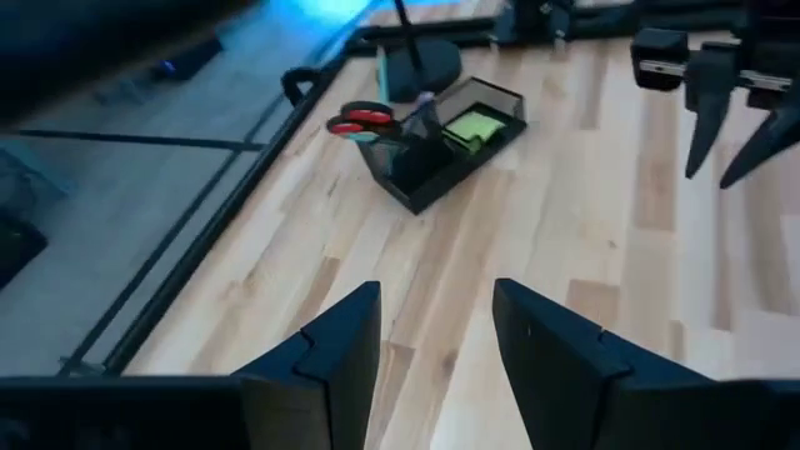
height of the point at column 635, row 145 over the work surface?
0.0 centimeters
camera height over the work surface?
39.3 centimeters
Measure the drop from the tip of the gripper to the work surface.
29.6 centimeters
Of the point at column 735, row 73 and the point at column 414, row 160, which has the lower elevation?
the point at column 414, row 160
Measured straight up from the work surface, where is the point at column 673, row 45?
19.7 centimeters
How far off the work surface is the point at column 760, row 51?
19.4 centimeters
